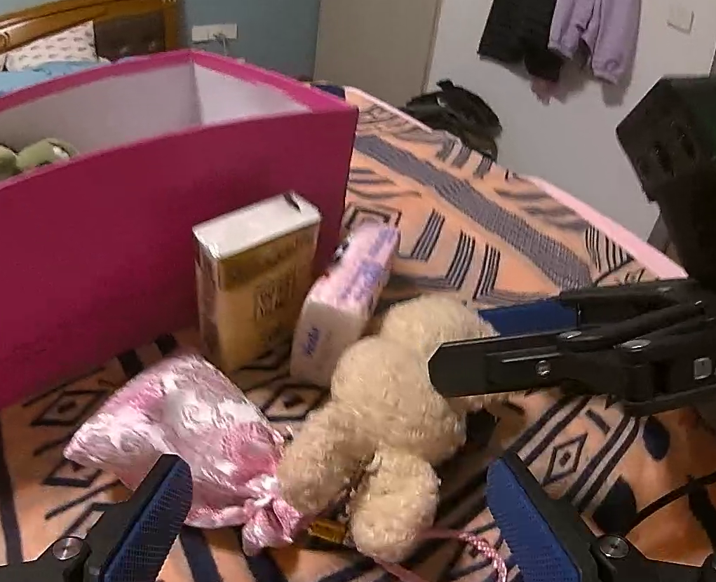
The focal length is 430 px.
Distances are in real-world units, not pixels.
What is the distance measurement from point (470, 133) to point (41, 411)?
1.522m

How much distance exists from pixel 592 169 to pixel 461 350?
4.659ft

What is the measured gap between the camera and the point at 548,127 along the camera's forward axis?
1.338m

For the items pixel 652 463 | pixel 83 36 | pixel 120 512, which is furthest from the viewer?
pixel 83 36

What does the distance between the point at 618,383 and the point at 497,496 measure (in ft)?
0.160

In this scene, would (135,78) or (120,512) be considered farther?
(135,78)

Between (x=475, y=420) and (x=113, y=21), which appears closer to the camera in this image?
(x=475, y=420)

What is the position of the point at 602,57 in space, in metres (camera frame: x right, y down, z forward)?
(0.716, -0.716, 1.019)

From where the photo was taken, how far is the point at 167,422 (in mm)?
130

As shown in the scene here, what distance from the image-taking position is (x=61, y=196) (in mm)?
121

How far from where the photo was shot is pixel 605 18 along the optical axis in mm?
958

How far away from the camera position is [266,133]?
0.541 feet

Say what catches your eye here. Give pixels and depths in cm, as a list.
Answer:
- magenta box (72,271): 13.9 cm
- pink satin pouch (191,439): 12.9 cm
- green soft toy (9,158): 20.9 cm

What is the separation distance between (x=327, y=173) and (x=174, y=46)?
187.7 centimetres

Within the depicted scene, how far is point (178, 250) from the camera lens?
0.553 feet

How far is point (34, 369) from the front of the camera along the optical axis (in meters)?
0.145

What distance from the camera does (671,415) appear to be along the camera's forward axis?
0.641ft

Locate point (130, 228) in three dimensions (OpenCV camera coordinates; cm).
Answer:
(-8.4, -2.5, 14.8)
